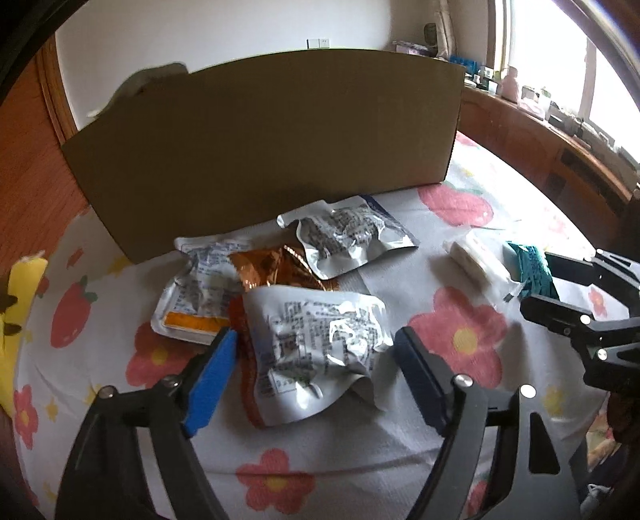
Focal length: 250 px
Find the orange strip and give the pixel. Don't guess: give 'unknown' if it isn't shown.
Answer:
<195, 323>
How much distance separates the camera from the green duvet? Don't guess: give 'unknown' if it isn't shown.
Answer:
unknown
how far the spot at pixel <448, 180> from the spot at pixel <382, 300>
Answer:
6.8 inches
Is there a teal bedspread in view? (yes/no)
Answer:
no
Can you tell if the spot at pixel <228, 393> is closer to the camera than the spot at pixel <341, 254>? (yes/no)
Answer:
yes
